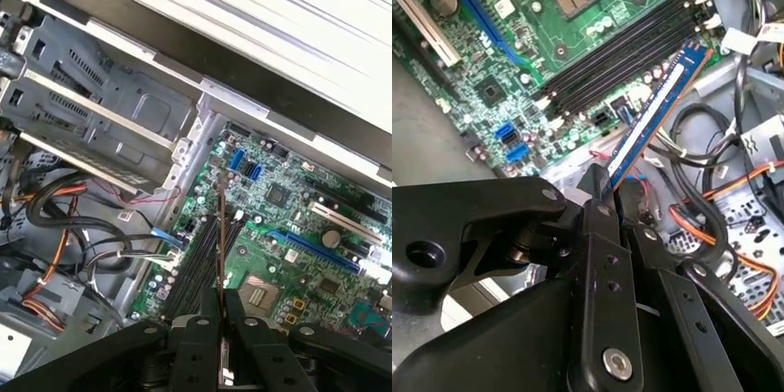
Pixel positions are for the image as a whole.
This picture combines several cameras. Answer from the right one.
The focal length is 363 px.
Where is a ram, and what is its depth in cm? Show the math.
Position in the image: (658, 103)
Edge pixels: (609, 174), (700, 45)
Size in pixels = sqrt((700 - 609)^2 + (174 - 45)^2) = 158 px
Real size: about 6.0 cm
Distance from the camera = focal length * real size / size in pixels = 363 * 6.0 / 158 = 13.8 cm
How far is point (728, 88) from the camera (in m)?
0.337
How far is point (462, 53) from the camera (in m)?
0.306
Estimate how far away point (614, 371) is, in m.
0.062
